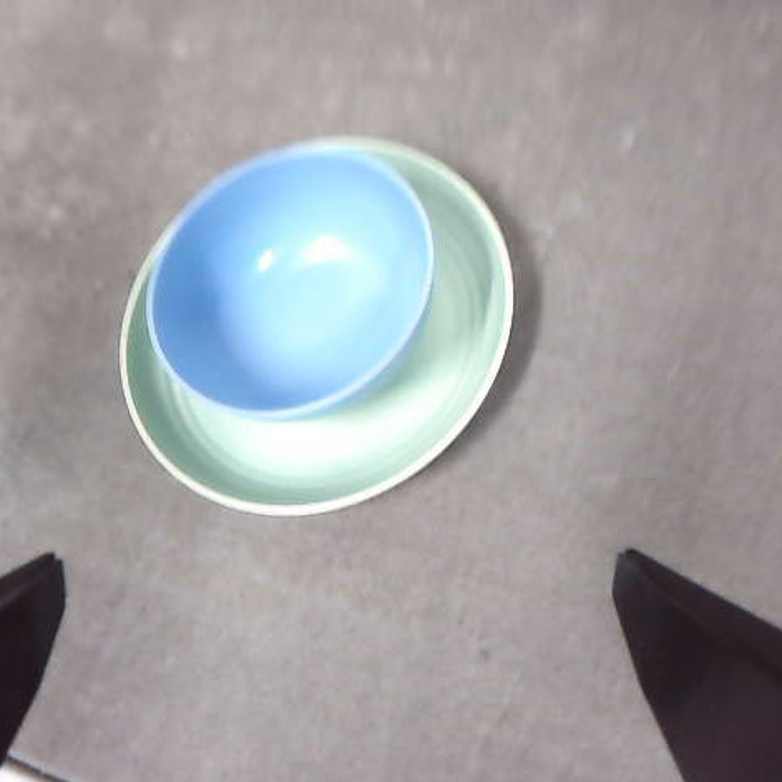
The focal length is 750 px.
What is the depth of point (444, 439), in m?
0.323
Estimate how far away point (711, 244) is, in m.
0.343
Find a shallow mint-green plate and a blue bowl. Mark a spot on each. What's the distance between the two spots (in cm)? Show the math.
Shallow mint-green plate: pixel (319, 464), depth ≈ 36.1 cm
Blue bowl: pixel (289, 286), depth ≈ 40.0 cm
Difference in the image plane ≈ 9.3 cm
Depth difference = 40.0 - 36.1 = 3.9 cm
Total distance = √(difference in the image plane² + depth difference²) = √(9.3² + 3.9²) = 10.1 cm
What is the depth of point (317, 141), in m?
0.432
